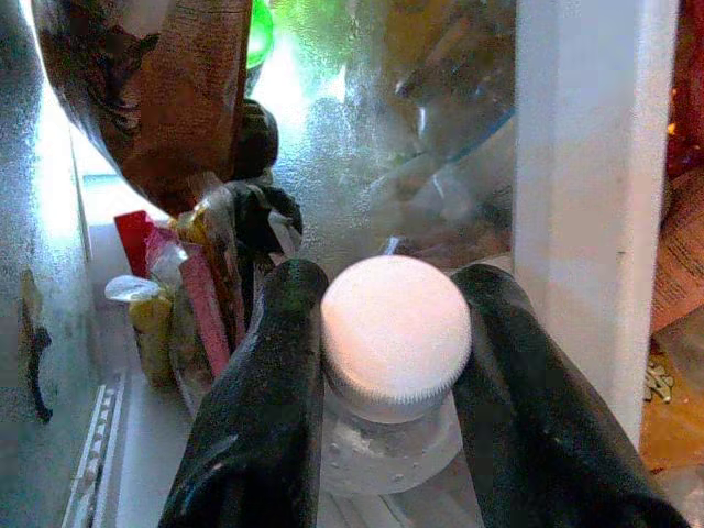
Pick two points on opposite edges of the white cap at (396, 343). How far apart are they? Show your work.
Actual size ≈ 3.1 cm
Opposite edges: (396, 256), (396, 422)
Apparent size = 422 − 256 = 166 px
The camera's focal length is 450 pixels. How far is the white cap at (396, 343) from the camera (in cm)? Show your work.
Depth = focal length × actual size / apparent size = 450 × 3.1 / 166 = 8.4 cm
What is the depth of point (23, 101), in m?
0.265
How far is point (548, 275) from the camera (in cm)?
9.8
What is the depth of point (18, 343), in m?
0.225
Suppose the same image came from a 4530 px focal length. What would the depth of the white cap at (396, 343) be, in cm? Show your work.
Depth = focal length × actual size / apparent size = 4530 × 3.1 / 166 = 84.6 cm
